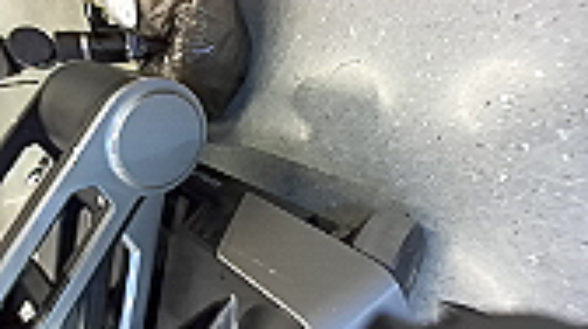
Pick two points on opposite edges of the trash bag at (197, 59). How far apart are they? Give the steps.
Real size ≈ 14.8 cm
Edge pixels: (155, 59), (246, 59)
Apparent size = 246 - 155 = 91 px
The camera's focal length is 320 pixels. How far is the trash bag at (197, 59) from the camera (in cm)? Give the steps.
Distance from the camera = focal length · real size / apparent size = 320 · 14.8 / 91 = 52.0 cm
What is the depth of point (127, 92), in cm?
28.2
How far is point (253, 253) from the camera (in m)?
0.328
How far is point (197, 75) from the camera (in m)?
0.523
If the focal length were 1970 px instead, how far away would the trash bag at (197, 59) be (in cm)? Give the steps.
Distance from the camera = focal length · real size / apparent size = 1970 · 14.8 / 91 = 320.4 cm
